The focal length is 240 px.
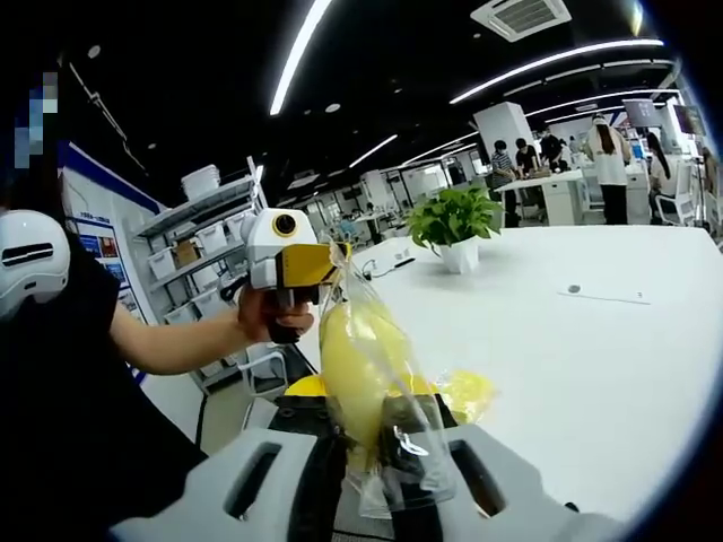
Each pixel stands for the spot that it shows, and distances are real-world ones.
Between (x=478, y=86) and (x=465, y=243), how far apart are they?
12.848 feet

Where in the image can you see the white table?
[588, 361]

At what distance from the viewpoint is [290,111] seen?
8.979 ft

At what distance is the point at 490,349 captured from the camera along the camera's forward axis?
1.420ft

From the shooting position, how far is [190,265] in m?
1.746

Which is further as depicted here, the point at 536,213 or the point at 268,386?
the point at 536,213

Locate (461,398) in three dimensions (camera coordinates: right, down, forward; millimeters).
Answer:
(154, 207, 311)

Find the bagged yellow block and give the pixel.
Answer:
[359, 370]

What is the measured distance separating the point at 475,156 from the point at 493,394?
20.690 feet

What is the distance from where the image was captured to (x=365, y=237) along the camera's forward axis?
5.806 metres

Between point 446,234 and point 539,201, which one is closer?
point 446,234

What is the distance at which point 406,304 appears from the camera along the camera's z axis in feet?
2.639

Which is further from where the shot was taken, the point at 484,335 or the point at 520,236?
the point at 520,236

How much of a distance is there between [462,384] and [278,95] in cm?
271.4

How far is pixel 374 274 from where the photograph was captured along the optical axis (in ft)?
4.100

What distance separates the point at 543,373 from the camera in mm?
302

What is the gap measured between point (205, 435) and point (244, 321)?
6.670 ft

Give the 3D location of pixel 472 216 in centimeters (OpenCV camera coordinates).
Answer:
(37.2, -17.3, 74.0)

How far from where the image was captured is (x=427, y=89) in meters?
3.110
